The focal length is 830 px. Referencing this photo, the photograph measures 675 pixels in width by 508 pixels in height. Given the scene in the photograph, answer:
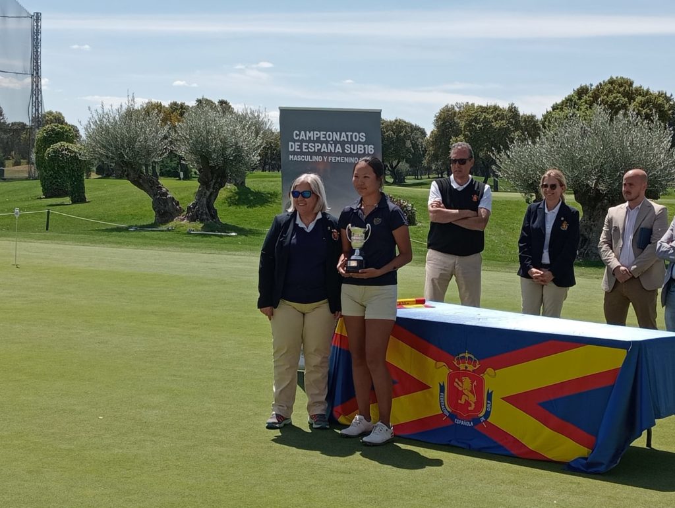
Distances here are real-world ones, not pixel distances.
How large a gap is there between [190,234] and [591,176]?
15.7m

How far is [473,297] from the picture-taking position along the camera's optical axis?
28.9 feet

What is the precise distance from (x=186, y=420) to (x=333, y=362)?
52.7 inches

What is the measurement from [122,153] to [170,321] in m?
28.6

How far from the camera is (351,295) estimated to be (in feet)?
21.5

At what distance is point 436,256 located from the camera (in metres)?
8.73

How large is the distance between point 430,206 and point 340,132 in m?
1.20

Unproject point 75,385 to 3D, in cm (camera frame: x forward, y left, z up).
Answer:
(791, 250, -126)

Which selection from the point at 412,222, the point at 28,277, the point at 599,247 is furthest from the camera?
the point at 412,222

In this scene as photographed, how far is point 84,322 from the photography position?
11578mm

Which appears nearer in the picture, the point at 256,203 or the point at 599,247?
the point at 599,247

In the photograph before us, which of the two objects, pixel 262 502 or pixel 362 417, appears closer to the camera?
pixel 262 502

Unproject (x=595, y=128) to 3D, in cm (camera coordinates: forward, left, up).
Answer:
(3022, -940, 458)

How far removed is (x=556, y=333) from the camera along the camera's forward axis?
19.4 feet

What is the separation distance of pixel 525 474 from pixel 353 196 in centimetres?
381

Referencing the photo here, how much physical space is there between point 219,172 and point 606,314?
32.1m

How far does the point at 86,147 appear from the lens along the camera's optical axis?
39.5 meters

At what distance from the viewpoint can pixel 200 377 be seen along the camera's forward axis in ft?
27.7

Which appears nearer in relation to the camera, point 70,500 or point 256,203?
point 70,500

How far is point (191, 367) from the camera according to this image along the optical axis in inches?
351

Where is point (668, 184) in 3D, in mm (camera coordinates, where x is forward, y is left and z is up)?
(31062, -12399, 2591)

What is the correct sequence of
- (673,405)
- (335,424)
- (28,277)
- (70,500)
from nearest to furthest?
(70,500)
(673,405)
(335,424)
(28,277)

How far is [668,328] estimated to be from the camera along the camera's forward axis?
7477mm
